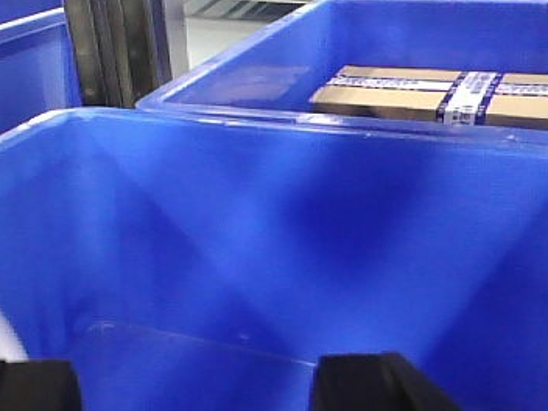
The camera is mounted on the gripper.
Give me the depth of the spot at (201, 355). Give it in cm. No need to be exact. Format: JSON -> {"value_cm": 52}
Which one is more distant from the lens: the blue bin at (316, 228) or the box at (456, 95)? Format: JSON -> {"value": "box"}
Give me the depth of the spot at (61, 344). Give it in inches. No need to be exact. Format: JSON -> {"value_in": 20}
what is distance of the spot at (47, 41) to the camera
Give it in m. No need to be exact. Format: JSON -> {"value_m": 0.80}
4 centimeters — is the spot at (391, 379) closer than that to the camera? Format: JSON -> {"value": false}
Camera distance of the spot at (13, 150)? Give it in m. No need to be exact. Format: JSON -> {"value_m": 0.43}
